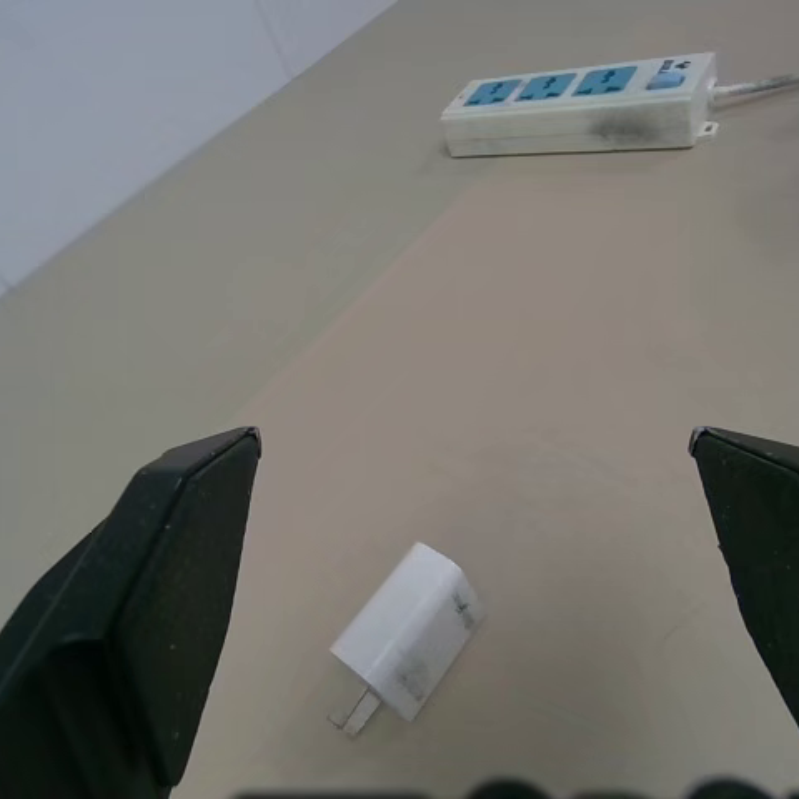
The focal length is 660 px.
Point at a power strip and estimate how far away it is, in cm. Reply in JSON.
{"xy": [650, 104], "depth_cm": 37.3}
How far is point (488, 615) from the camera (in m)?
0.227
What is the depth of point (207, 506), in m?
0.079
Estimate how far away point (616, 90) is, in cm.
38.8
